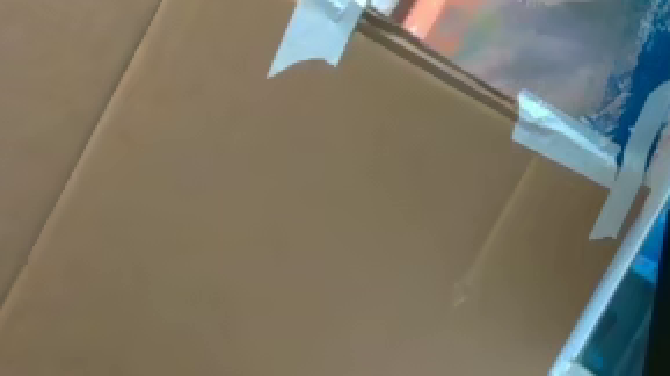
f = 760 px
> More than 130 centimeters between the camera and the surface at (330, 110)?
no
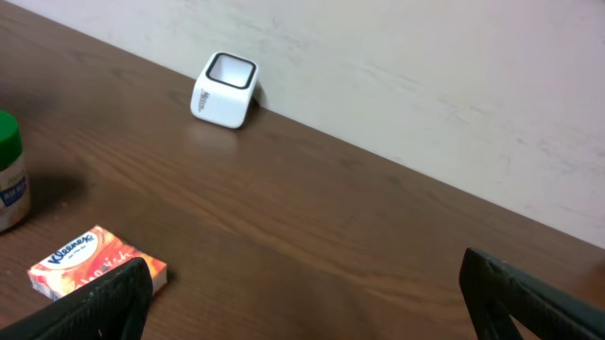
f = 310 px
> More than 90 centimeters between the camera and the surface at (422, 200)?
no
